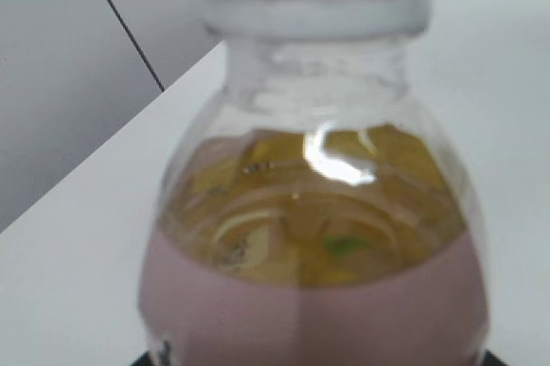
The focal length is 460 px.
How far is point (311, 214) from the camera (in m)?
0.329
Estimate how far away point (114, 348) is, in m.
0.303
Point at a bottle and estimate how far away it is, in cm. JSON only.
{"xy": [295, 188], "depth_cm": 35.0}
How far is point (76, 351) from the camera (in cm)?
31.1
